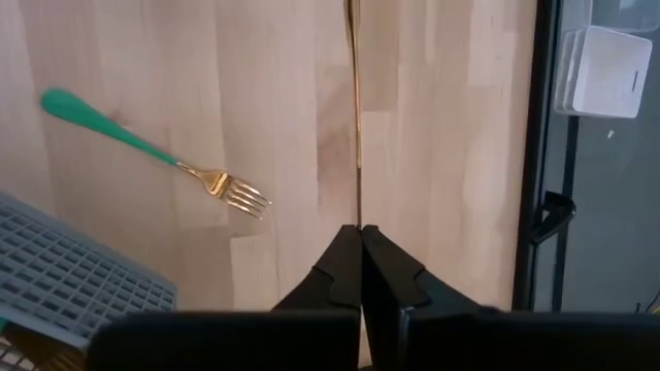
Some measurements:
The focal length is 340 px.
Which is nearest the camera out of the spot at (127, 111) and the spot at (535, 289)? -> spot at (127, 111)
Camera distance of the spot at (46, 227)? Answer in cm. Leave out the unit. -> 26.5
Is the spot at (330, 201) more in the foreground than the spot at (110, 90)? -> No.
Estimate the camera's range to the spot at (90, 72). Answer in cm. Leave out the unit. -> 27.5
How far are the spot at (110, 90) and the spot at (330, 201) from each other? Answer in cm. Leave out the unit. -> 22.5
